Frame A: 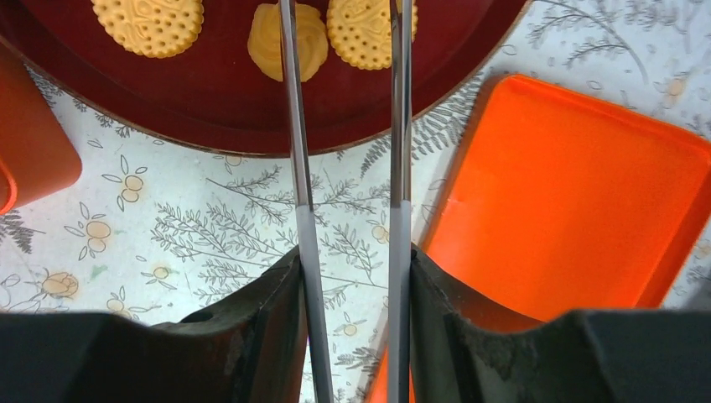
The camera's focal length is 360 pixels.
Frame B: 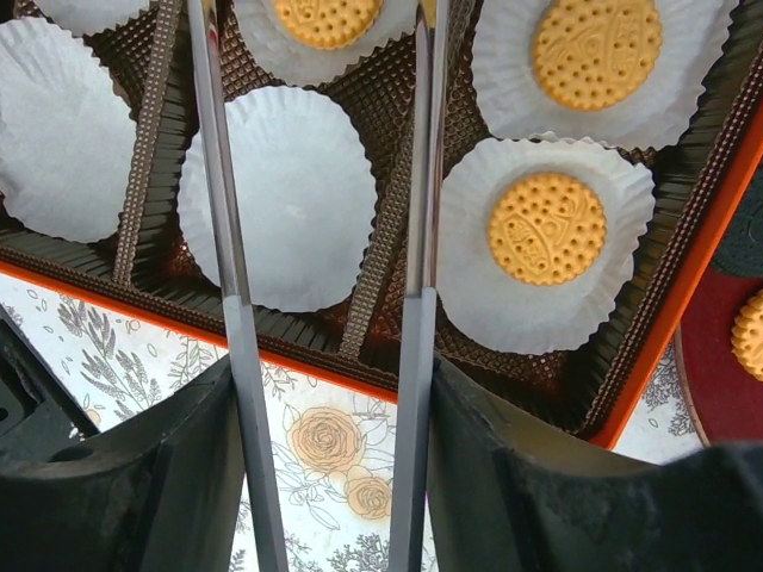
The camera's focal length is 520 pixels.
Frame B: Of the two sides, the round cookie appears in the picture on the right.
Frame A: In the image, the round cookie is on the left.
